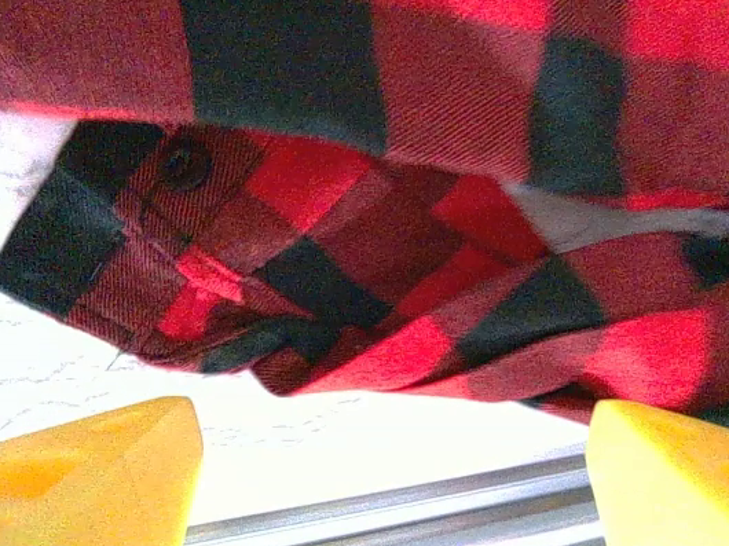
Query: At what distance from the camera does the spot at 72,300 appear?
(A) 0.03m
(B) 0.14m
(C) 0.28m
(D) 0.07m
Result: B
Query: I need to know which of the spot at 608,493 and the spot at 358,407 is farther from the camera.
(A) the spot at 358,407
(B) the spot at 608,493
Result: A
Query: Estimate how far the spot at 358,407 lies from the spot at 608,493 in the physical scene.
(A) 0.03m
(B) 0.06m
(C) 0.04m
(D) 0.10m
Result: D
